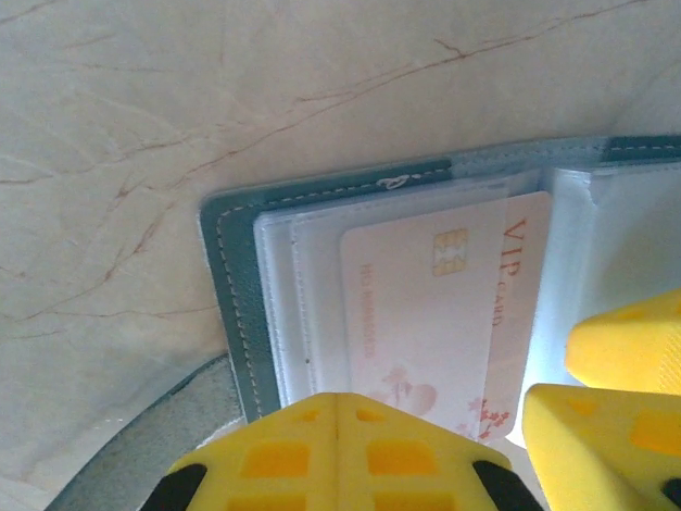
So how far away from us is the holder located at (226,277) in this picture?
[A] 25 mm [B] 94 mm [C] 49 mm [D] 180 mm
[B] 94 mm
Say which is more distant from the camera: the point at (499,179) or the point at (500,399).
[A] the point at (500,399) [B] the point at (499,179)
[A] the point at (500,399)
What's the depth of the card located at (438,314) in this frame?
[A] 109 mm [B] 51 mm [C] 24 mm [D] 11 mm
[A] 109 mm
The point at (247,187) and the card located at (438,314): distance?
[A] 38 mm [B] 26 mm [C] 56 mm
[C] 56 mm
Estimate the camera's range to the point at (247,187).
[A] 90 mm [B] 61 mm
[A] 90 mm
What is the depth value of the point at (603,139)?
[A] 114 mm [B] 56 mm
[A] 114 mm
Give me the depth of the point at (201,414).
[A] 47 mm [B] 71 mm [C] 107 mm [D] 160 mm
[C] 107 mm
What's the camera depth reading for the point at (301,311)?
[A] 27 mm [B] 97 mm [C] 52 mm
[B] 97 mm
